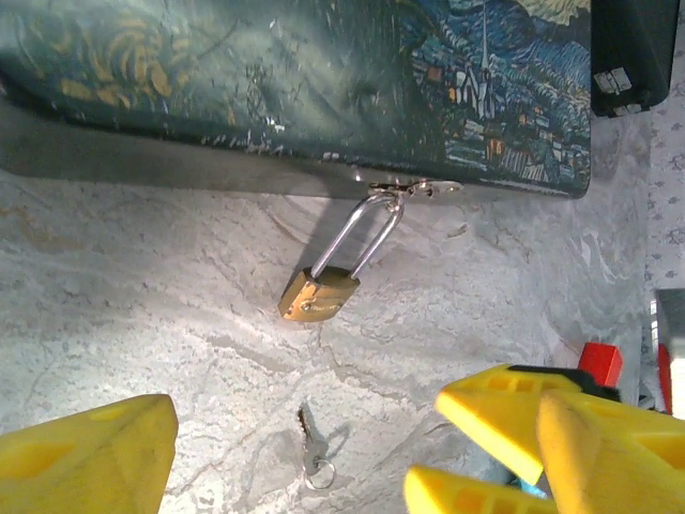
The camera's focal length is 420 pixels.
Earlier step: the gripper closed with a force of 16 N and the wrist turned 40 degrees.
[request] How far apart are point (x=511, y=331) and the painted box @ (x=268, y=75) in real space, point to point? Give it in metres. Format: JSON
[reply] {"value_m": 0.315}
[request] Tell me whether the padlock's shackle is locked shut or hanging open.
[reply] The padlock's shackle appears to be locked shut.
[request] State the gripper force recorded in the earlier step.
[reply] The gripper force recorded was 16 N.
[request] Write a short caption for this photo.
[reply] Yellow gripper fingers reach toward a brass padlock on a painted box, with a small key lying nearby on a marbled surface.
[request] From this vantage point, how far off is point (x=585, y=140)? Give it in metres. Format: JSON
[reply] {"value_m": 0.213}
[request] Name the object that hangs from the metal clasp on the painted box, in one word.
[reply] Padlock
